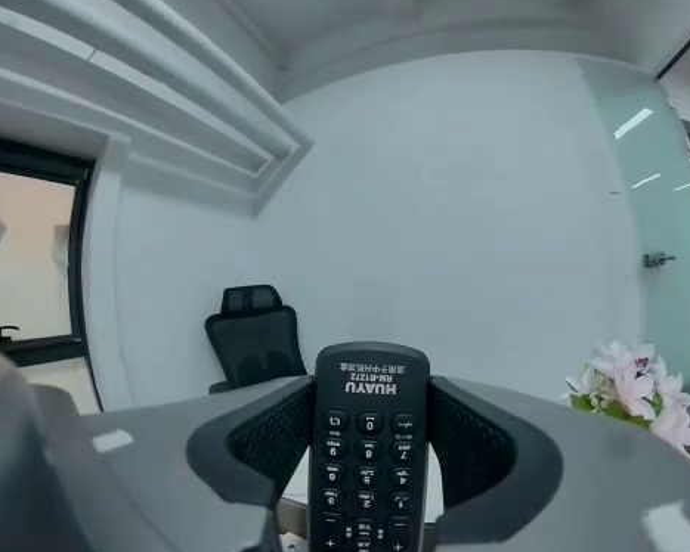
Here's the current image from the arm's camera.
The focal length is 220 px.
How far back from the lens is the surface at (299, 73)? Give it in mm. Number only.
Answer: 1499
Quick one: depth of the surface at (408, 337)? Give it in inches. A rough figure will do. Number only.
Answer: 44
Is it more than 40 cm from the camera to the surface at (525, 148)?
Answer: yes
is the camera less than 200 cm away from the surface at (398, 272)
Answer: yes
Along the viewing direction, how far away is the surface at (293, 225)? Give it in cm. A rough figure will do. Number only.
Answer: 142
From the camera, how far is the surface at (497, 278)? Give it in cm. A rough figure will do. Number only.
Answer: 95
